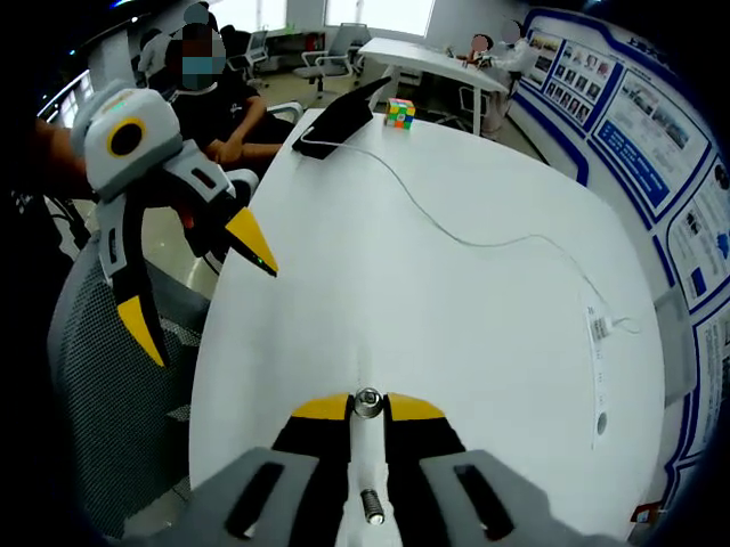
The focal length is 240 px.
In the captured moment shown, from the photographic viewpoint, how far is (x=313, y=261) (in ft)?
0.910

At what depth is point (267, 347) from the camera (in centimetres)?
22.6

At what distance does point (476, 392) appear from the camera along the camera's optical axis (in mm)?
226

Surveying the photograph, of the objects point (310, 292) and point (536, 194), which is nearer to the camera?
point (310, 292)

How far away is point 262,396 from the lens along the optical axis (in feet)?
0.666

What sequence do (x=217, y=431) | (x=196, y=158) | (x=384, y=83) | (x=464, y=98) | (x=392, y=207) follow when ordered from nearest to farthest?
(x=196, y=158), (x=217, y=431), (x=392, y=207), (x=384, y=83), (x=464, y=98)

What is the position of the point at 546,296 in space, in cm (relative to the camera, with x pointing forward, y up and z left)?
(29.6, -2.2, -27.2)

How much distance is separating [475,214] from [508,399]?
0.275 metres

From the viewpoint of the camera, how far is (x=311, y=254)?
11.08 inches

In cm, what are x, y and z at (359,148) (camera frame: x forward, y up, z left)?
(39.8, 24.8, 1.7)

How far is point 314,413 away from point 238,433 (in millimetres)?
179

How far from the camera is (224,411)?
188 mm

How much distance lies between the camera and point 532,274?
311 mm

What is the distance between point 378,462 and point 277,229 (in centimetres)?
29.5

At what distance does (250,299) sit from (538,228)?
19.03 inches

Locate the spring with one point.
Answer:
(367, 401)

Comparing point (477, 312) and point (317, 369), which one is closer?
point (317, 369)

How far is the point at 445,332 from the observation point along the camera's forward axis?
0.839 feet
